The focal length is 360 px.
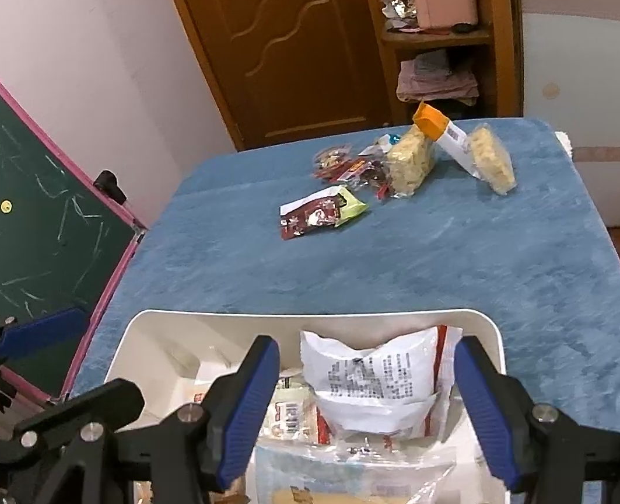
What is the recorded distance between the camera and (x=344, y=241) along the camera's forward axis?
0.41m

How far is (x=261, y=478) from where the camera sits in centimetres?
20.8

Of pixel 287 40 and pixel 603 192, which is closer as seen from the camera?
pixel 603 192

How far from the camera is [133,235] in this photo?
33.43 inches

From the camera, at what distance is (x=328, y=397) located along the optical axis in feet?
0.76

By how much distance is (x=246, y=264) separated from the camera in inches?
17.36

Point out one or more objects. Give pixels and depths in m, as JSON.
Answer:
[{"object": "white bin", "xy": [144, 332], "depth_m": 0.317}, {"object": "red snack packet", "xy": [316, 215], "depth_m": 0.434}]

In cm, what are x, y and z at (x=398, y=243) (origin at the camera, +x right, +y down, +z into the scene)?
(9.6, -1.0, 38.2)

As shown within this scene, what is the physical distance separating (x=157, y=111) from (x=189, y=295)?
1184 mm

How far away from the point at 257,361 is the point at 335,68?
1599 mm

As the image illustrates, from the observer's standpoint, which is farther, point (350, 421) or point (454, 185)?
point (454, 185)

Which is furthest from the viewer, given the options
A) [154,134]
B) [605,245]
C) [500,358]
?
[154,134]

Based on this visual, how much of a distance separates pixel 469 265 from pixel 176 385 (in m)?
0.33

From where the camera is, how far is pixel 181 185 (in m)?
0.66

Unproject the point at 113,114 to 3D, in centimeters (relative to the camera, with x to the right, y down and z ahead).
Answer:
(-73.9, -48.9, 109.6)

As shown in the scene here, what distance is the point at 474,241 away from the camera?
1.142ft

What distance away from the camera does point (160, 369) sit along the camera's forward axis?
0.33m

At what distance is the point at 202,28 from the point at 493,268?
1.69 m
